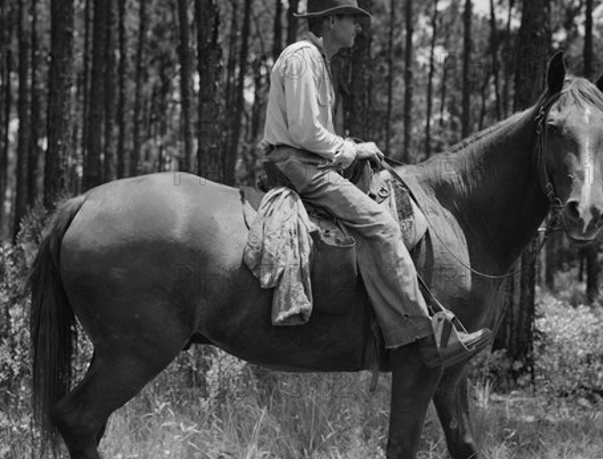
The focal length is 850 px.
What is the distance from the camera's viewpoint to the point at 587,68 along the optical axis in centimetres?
1879

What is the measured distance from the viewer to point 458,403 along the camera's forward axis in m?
5.55

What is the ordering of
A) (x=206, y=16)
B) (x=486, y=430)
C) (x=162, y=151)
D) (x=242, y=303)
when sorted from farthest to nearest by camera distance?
(x=162, y=151) > (x=206, y=16) > (x=486, y=430) > (x=242, y=303)

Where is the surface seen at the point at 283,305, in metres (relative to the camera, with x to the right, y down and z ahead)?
(-0.10, 0.42, 4.61)

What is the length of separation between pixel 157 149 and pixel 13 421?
116 feet

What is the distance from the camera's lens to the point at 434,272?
4986mm

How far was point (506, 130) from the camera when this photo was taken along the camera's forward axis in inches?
209

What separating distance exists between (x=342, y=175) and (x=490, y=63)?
104 ft

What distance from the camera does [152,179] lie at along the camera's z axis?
4928mm

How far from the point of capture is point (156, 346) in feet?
15.3

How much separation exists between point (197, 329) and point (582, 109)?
247 cm

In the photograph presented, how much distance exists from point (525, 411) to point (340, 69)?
456 centimetres

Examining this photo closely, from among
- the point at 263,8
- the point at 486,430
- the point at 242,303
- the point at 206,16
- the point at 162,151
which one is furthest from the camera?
the point at 162,151

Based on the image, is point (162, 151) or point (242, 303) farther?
point (162, 151)

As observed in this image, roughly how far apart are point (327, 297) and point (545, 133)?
1570 millimetres

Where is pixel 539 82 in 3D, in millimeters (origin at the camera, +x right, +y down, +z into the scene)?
(2538, -1561, 9026)

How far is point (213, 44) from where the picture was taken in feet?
30.8

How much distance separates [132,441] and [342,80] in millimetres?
5382

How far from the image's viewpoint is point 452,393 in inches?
214

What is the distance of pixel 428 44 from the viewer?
36.6 meters

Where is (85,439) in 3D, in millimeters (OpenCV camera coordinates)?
(-1192, 1163, 4653)

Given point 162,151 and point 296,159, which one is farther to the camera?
point 162,151

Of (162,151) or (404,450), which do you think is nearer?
(404,450)
